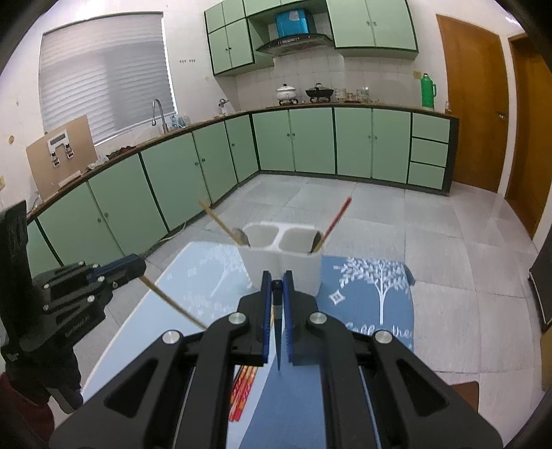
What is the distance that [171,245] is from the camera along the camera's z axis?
1.500m

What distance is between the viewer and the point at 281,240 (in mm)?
357

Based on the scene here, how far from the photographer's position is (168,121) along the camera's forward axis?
1.808m

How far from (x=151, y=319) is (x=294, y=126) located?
6.807ft

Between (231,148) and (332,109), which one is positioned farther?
(231,148)

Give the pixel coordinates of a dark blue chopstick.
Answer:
(278, 340)

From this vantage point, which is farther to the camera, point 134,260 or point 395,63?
point 395,63

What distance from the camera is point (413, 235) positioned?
122.3cm

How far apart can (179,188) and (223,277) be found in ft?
4.398

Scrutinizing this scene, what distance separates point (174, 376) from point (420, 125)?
6.708 ft

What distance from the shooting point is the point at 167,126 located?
172.5cm

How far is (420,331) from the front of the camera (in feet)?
2.286

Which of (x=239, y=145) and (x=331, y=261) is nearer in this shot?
(x=331, y=261)

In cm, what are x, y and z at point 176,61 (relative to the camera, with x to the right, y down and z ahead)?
(-111.1, -181.9, 162.4)

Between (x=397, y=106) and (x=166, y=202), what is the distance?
2.081 metres

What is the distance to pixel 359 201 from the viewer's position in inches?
65.98

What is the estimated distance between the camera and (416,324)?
73.2cm

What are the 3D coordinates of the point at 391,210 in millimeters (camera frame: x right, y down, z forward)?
(904, -120, 1499)
